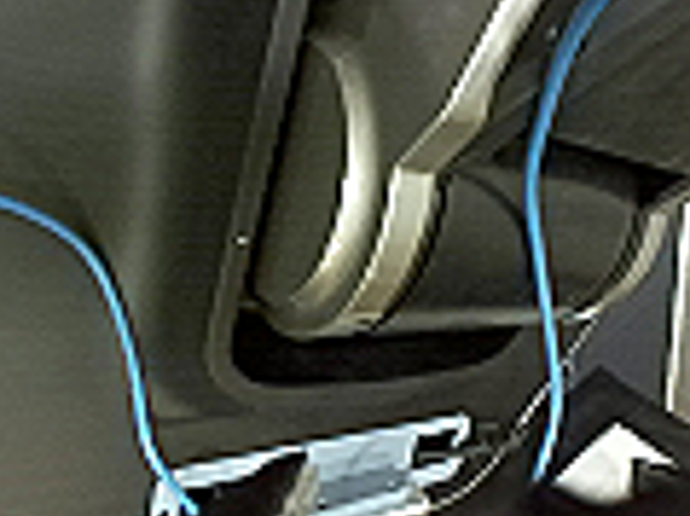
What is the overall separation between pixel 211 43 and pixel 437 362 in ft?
0.695

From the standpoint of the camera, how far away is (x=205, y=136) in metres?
0.201

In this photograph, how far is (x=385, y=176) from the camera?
16.1 cm

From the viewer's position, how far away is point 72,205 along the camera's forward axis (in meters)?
0.199

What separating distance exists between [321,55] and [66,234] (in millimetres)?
111

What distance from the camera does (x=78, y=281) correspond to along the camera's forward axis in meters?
0.207

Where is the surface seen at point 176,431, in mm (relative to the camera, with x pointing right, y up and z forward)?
(-80, -83, 248)

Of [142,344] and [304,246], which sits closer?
[304,246]

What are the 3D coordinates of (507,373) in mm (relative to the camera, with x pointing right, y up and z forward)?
(122, -87, 381)

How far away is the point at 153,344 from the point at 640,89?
205 millimetres

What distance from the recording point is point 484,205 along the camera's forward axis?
6.96 inches

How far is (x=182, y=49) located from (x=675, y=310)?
1.472 m

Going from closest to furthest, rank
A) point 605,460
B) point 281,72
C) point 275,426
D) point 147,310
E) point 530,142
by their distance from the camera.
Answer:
point 530,142
point 281,72
point 147,310
point 275,426
point 605,460

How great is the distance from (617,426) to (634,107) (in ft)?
2.738

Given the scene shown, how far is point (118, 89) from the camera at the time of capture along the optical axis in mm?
195

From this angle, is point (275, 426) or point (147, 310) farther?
point (275, 426)

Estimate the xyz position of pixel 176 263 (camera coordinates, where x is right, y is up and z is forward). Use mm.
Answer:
(-69, -3, 217)

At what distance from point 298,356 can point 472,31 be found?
7.26 inches

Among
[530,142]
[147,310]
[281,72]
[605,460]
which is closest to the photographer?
[530,142]

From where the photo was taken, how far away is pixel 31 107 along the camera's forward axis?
183mm

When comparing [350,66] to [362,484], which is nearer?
[350,66]

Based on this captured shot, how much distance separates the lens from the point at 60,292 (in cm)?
20.4

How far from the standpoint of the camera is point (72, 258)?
0.203m
